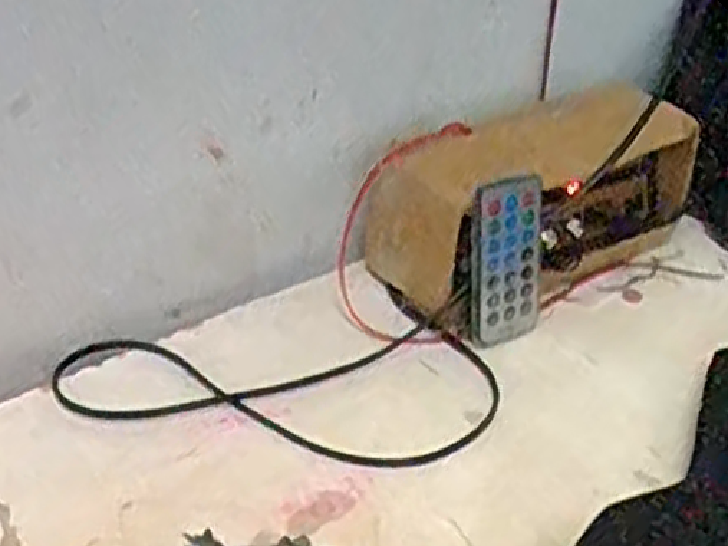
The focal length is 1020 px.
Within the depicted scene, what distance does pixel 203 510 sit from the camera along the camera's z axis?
1.428 ft

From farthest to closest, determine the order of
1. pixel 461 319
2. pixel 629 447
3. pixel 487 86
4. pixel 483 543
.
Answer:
pixel 487 86 → pixel 461 319 → pixel 629 447 → pixel 483 543

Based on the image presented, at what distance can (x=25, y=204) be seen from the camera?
0.47 m

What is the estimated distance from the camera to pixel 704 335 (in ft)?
1.78

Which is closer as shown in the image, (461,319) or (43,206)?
(43,206)

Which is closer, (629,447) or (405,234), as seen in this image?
(629,447)

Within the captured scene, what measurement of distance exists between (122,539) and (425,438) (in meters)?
0.14

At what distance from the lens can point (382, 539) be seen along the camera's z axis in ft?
1.39

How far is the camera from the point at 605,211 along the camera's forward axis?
0.58 metres

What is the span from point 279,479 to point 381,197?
0.560 ft

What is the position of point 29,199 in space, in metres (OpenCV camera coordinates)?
(-0.153, -0.034, 0.467)

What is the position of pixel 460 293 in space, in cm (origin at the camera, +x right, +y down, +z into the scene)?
(4.9, 1.1, 52.4)

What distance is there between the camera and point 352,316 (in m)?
0.54

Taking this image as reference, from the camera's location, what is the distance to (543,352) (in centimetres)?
52.8

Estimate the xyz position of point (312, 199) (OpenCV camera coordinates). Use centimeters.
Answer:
(-2.8, -4.0, 55.3)

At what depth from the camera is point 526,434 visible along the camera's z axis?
0.48 meters

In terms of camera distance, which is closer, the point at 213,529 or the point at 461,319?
the point at 213,529

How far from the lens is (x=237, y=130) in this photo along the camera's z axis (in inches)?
20.27

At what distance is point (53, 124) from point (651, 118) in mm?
311

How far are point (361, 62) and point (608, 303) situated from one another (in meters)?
0.19

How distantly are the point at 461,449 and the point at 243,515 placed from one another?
0.10 metres

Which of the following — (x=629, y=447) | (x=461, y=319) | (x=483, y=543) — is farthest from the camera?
(x=461, y=319)

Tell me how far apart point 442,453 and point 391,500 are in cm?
3.7
